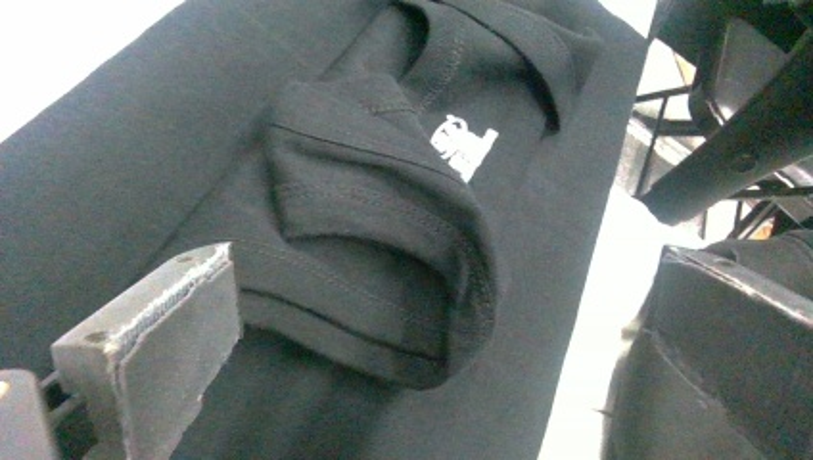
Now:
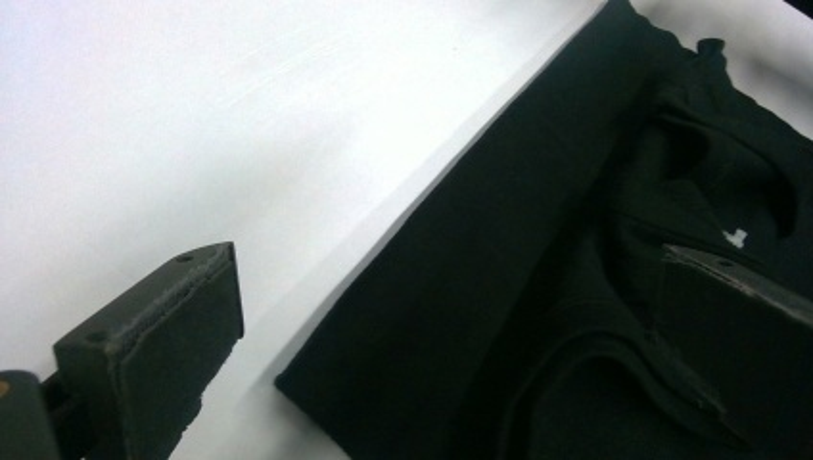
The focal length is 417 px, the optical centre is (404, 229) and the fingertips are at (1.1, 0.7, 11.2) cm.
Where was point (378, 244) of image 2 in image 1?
out of view
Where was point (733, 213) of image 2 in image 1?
[487, 108]
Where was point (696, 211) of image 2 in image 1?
[388, 113]
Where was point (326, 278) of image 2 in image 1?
out of view
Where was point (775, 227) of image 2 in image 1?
[543, 122]
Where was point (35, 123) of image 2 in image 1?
out of view
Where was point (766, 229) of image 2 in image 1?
[529, 125]
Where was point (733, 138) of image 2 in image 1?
[467, 16]
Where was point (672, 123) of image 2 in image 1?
[404, 2]
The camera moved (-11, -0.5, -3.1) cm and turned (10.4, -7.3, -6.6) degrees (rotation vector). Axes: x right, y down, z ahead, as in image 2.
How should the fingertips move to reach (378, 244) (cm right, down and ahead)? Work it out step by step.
Match in image 1: out of view, so can't triangulate
Depth by eye ≈ 16.9 cm
Right of the camera = (x − centre x) × depth / focal length = (378 − 404) × 16.9 / 417 = -1.1 cm
Down from the camera = (y − centre y) × depth / focal length = (244 − 229) × 16.9 / 417 = 0.6 cm
Offset = (right, down, depth) − fingertips = (-1.1, 0.6, 16.9) − (1.1, 0.7, 11.2) = (-2.2, -0.1, 5.7) cm
Would closing now pinch that exact spot? no
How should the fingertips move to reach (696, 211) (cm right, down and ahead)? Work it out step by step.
Match in image 1: (388, 113)
Lens distortion: small
Corrected for the turn = (388, 113) rotated by (-10.4, 7.3, 6.6) degrees = (450, 193)
Parallax in x = 450 − 696 = -246 px
Pixels from centre = 450 − 404 = 46 px
Depth = (focal length × move right − pixels from centre × move ahead) / parallax = (417 × (-11) − 46 × (-3.1)) / (-246) = (-4587 − (-142.6)) / (-246) = -4444.4 / (-246) = 18.1 cm
Right of the camera ≈ 12.9 cm
Down from the camera ≈ -0.8 cm
Offset = (right, down, depth) − fingertips = (12.9, -0.8, 18.1) − (1.1, 0.7, 11.2) = (11.8, -1.5, 6.9) cm
Would closing now pinch that exact spot? no
